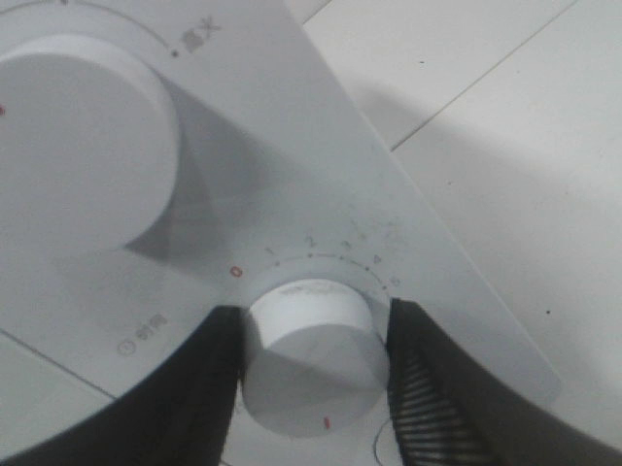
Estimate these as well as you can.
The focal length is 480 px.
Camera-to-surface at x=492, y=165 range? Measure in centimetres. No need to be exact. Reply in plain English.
Depth: 31 centimeters.
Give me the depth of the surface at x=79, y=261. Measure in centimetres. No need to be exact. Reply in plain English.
11 centimeters, roughly.
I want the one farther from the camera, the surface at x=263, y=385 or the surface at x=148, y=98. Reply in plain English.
It's the surface at x=263, y=385.
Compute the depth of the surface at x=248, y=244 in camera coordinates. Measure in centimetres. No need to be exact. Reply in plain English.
12 centimeters or so.
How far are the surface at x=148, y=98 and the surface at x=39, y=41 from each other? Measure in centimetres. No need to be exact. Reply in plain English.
They're about 2 centimeters apart.
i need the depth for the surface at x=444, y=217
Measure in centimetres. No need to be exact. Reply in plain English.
Around 30 centimeters.
